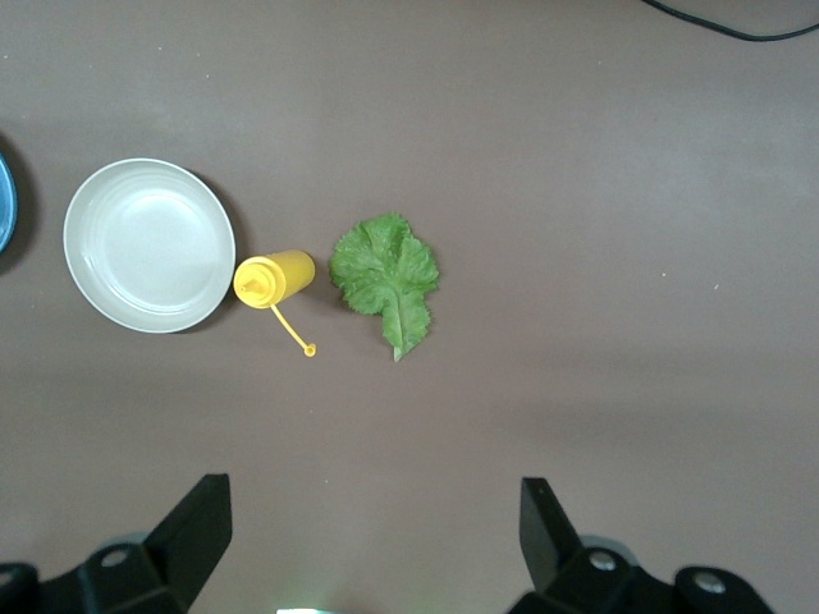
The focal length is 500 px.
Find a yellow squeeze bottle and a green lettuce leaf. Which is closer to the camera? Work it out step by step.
Yellow squeeze bottle: pixel (271, 278), depth ~ 43.6 cm
Green lettuce leaf: pixel (385, 271), depth ~ 56.9 cm
Depths: 43.6 < 56.9
Closer to the camera: yellow squeeze bottle
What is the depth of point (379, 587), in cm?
66.2
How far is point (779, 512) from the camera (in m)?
0.630
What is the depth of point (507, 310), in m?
0.590
